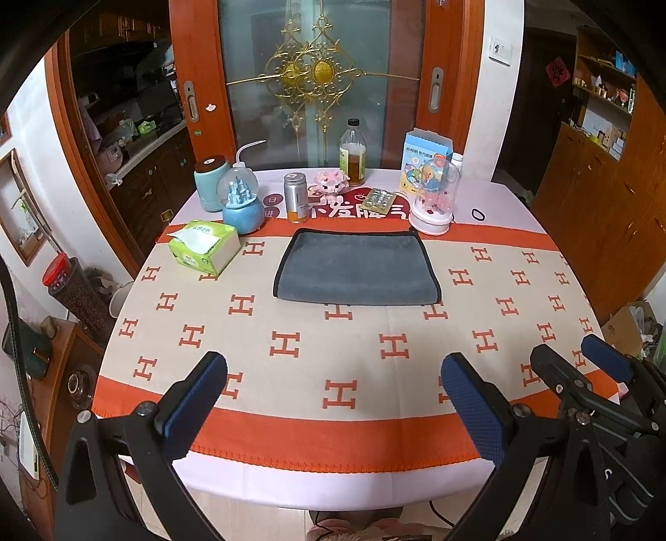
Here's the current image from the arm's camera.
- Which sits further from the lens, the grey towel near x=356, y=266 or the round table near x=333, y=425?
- the grey towel
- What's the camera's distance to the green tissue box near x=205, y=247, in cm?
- Roughly 45.2 cm.
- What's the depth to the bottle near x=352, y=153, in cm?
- Approximately 62.8 cm.
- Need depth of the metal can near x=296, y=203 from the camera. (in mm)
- It's about 555 mm away.
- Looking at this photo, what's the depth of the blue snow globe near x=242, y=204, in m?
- Somewhere near 0.523 m.
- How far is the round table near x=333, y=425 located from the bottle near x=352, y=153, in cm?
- Around 62.9 cm, point to point.
